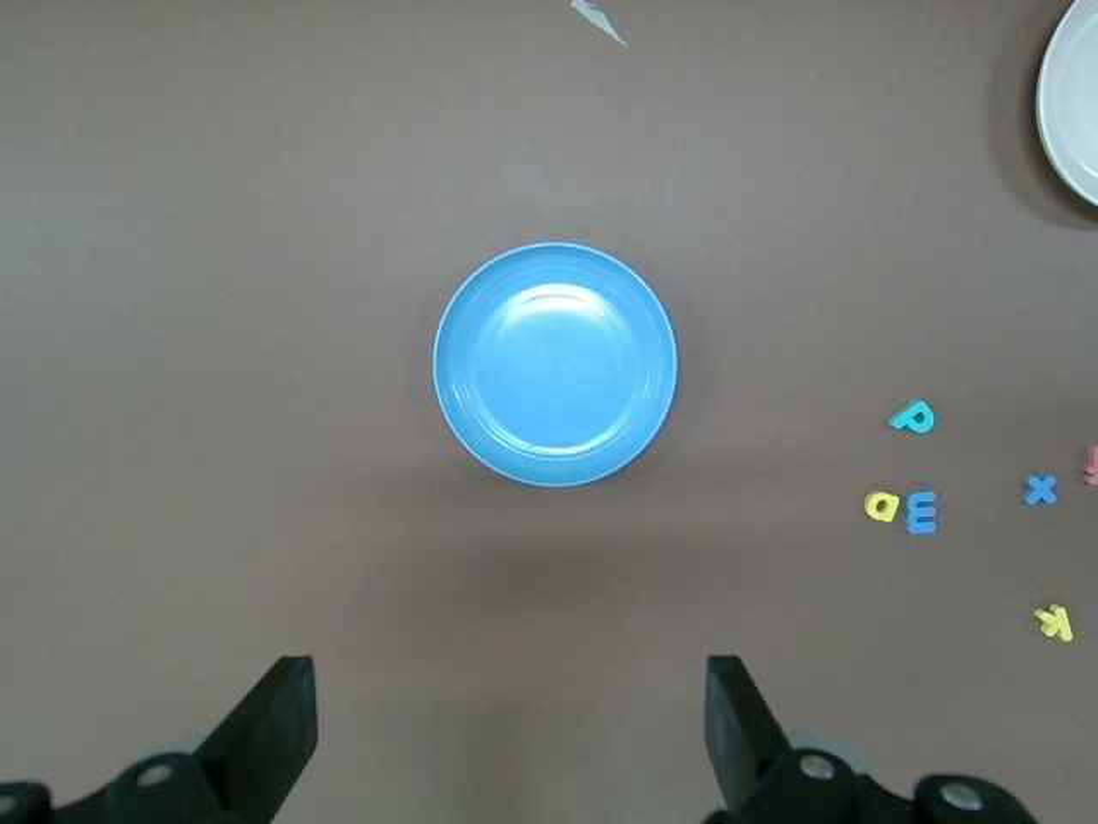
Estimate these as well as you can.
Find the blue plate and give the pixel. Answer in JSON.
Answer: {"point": [553, 364]}
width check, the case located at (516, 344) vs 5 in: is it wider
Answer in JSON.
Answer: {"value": null}
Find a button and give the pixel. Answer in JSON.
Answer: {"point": null}
